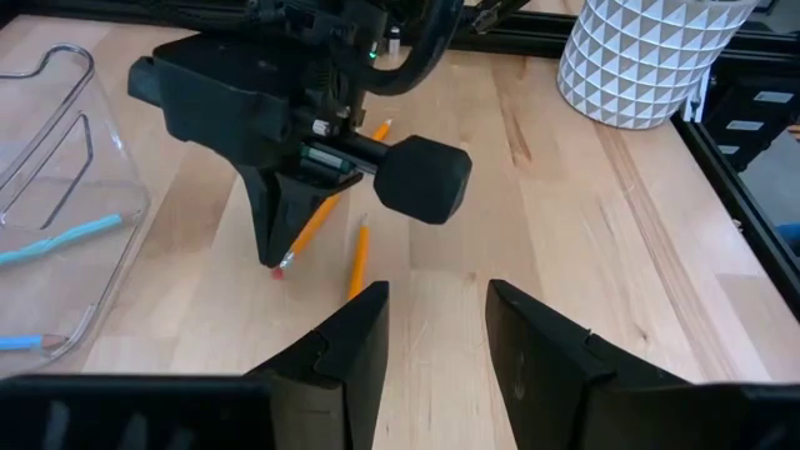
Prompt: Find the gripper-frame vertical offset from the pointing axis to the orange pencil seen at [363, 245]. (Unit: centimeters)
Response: For the arm to point straight at the orange pencil seen at [363, 245], its up/down shift in the gripper frame is 5 cm down.

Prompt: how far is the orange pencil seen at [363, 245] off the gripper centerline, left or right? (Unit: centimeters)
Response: The left/right displacement of the orange pencil seen at [363, 245] relative to the tool tip is 4 cm to the left.

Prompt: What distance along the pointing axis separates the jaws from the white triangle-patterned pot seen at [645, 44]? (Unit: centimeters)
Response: Along where the gripper points, the separation between its tips and the white triangle-patterned pot seen at [645, 44] is 28 cm.

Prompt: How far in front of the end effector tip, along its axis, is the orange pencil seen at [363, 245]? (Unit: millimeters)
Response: The axial distance from the jaws to the orange pencil seen at [363, 245] is 173 mm.

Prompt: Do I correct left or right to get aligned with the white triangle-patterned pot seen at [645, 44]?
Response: Aligning the TCP with the white triangle-patterned pot seen at [645, 44] requires a shift to the right.

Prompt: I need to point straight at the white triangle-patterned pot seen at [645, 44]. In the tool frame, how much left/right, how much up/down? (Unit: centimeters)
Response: To center the white triangle-patterned pot seen at [645, 44] on the tool axis, the gripper moves 19 cm to the right and 9 cm up.

